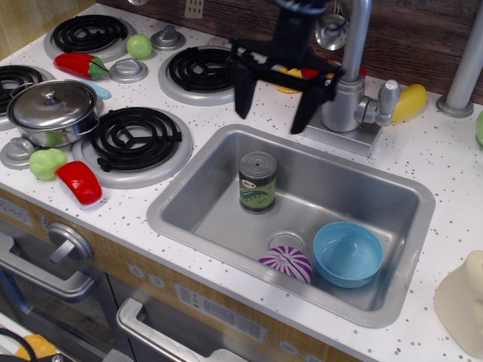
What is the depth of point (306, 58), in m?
0.389
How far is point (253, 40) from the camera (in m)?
0.398
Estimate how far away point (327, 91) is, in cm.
39.4
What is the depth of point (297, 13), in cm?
34.7
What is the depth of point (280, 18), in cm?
36.1
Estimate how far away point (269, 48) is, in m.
0.391
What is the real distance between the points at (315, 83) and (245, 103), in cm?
6.4
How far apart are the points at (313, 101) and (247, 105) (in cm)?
6.5
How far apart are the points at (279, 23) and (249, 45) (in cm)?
3.6
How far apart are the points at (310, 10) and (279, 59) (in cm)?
4.8
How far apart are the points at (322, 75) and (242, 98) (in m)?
0.072
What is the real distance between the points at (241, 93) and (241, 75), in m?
0.017
